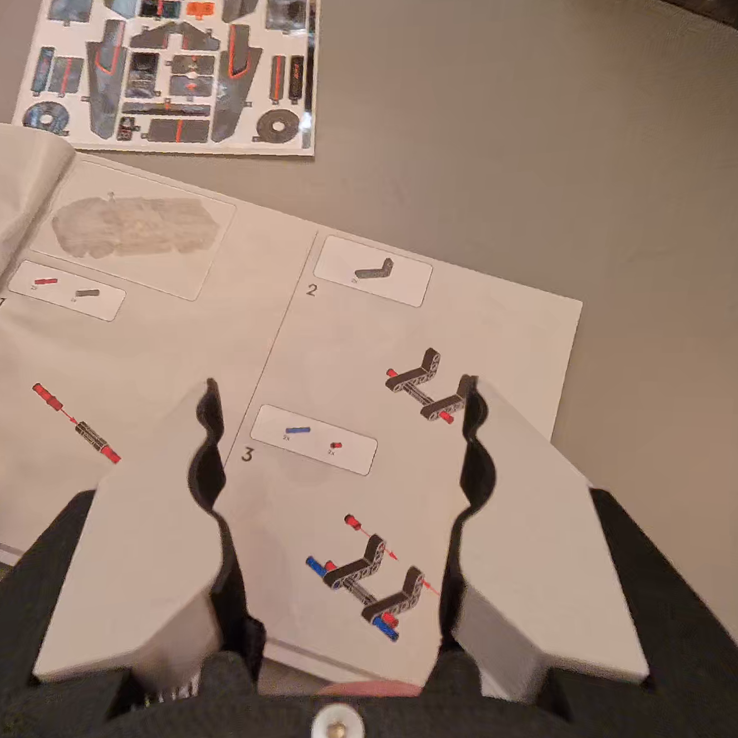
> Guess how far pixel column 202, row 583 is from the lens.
6.4 cm
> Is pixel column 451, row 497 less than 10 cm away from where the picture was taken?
no
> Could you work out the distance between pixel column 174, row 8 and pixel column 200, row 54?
3.8 cm
